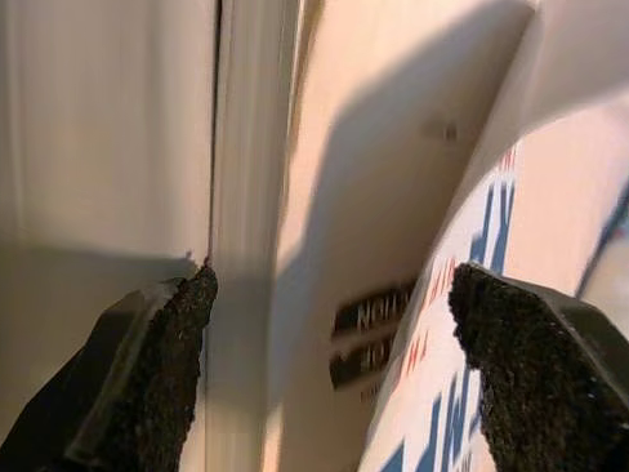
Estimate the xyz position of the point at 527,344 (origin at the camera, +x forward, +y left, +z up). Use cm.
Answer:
(8.4, -3.3, -1.7)

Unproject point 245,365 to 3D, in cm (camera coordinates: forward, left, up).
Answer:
(10.8, 1.4, -2.7)

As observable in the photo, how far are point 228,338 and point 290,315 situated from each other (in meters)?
0.013

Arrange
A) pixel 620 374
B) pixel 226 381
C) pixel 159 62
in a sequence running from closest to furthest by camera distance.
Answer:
pixel 620 374 → pixel 159 62 → pixel 226 381

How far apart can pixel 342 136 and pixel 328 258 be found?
26mm

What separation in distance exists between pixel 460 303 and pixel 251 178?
0.158 feet

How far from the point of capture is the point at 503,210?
165 mm

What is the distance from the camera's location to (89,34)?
8.9 centimetres

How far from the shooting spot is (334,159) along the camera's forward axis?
10.8 cm

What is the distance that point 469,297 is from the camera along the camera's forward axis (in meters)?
0.103

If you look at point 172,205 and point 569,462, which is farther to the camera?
point 172,205

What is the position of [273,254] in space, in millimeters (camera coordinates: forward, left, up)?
(102, 8, -4)

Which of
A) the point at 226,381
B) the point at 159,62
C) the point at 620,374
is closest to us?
the point at 620,374

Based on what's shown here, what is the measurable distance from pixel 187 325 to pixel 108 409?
0.081 ft

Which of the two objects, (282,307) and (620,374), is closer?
(620,374)

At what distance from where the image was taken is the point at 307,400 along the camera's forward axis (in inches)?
4.57

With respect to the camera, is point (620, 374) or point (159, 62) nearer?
point (620, 374)

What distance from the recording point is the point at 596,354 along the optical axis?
7.1 cm

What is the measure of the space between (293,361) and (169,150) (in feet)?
0.166

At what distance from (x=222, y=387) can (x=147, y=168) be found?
0.049 metres

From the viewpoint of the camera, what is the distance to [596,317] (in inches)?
3.16

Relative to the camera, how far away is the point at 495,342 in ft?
0.308

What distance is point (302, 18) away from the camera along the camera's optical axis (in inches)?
3.52
